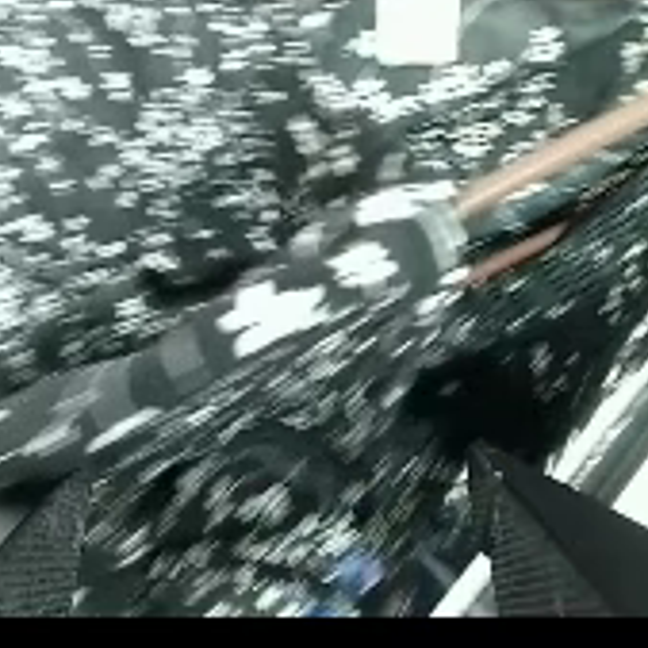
1. How far into the scene is pixel [147, 320], counting from the camera? No need to be exact.
That's 0.45 meters.
2. Looking at this photo, what's the depth of pixel [254, 124]? No need to be exact.
Maybe 0.50 meters.
3. What depth would a depth sensor at the camera report for pixel [166, 120]? No need to be exact.
Maybe 0.49 meters.
4. Compute the depth of pixel [82, 511] in camera coordinates. No need to be exact.
About 0.13 meters.
5. How far back from the lens is pixel [116, 224]? No need to be exact.
Its depth is about 0.46 meters.
6. Tell me the distance between the camera and pixel [44, 320]. No need to be exact.
0.43 meters from the camera.
7. Depth of pixel [243, 116] from the viewer? No need to be exact.
Maybe 0.50 meters.
8. Can you estimate how far pixel [254, 124] is from pixel [166, 120]? No need to be exact.
That's roughly 0.05 meters.
